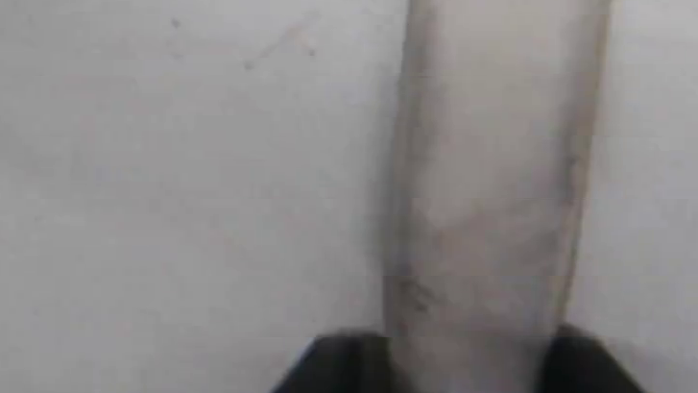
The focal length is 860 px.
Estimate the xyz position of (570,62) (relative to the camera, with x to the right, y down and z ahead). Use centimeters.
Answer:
(2.6, -1.6, 10.0)

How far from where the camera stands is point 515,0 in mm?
99

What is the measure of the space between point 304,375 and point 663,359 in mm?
49

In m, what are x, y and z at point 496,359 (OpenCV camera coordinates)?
(0.018, 0.020, 0.104)

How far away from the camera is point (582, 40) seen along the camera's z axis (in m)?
0.100

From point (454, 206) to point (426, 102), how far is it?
0.013 metres

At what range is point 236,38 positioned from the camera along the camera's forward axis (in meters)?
0.117

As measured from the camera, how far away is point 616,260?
11.2 cm

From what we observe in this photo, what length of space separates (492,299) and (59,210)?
61mm

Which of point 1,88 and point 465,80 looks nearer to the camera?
point 465,80

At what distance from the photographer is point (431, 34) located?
0.102 m

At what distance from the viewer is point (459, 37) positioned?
3.96 inches

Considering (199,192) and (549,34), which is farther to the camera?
(199,192)

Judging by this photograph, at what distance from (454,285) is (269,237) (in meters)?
0.029

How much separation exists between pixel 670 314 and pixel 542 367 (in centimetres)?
2.0

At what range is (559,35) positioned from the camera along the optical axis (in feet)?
0.326

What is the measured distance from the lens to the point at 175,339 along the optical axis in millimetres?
122

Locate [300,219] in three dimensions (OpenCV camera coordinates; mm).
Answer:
(-7, 3, 118)

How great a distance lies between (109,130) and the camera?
12.1 centimetres

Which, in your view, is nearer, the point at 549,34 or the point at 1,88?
the point at 549,34
